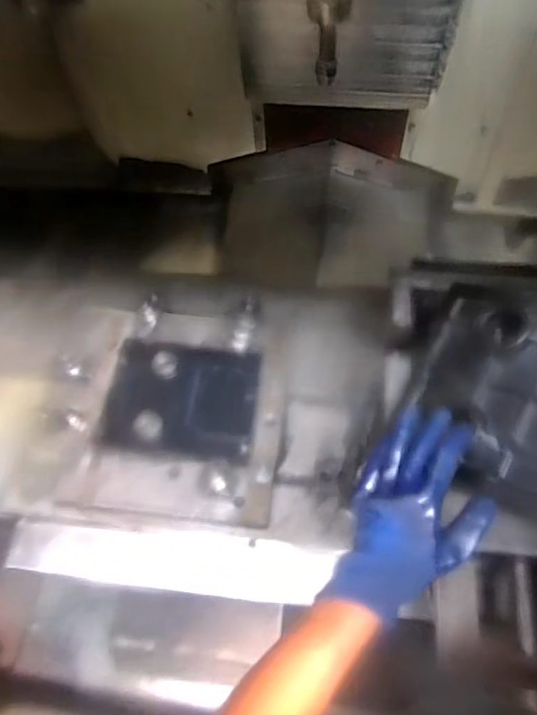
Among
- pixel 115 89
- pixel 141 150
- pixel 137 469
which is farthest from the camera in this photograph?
pixel 141 150

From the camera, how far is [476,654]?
0.586 metres

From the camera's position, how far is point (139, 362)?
2.876ft

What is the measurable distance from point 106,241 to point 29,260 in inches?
11.25

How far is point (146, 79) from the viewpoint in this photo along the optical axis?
144.2 centimetres

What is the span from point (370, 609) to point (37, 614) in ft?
3.455

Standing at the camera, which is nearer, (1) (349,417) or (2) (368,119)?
(1) (349,417)

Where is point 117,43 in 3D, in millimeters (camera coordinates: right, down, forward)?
(-384, -799, 1352)

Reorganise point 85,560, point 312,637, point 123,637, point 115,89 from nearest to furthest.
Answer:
point 312,637, point 85,560, point 123,637, point 115,89

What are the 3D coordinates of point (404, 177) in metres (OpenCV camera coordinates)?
(0.419, -0.548, 1.593)

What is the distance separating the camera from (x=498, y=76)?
1.314 m

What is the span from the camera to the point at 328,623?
412 mm

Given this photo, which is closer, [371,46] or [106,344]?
[106,344]

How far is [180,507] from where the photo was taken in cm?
79.1

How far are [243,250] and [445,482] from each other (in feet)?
4.549

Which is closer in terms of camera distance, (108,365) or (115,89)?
(108,365)

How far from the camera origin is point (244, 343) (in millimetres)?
902

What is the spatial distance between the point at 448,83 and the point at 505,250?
1.838 ft

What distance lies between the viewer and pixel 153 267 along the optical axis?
1.823 metres

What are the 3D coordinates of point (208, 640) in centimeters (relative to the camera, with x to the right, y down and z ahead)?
(-11.9, 57.0, 101.4)

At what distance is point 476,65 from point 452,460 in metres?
1.236

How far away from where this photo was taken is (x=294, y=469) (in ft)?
2.741
